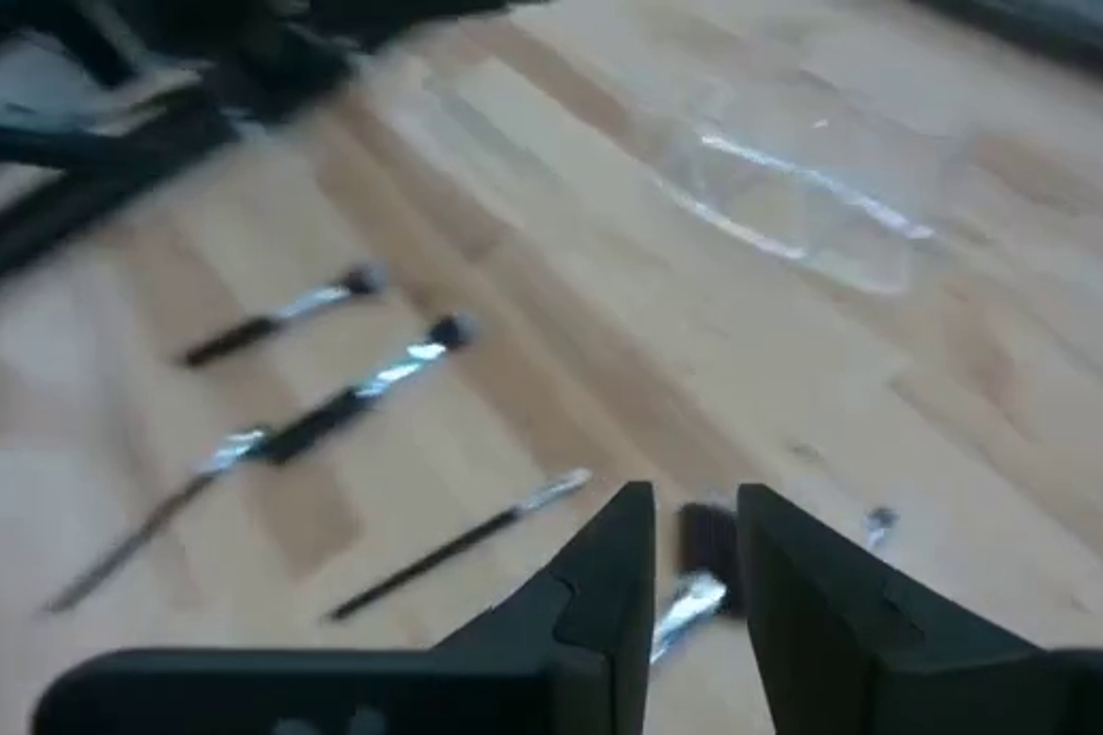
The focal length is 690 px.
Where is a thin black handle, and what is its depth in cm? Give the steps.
Position in the image: (341, 407)
Edge pixels: (264, 459), (360, 396)
Apparent span = √((360 − 264)² + (459 − 396)²) = 115 px
Real span ≈ 6.2 cm
Depth = focal length × real span / apparent span = 690 × 6.2 / 115 = 37.2 cm
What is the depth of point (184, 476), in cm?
39.0
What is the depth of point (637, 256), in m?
0.407
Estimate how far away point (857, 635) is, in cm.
6.2
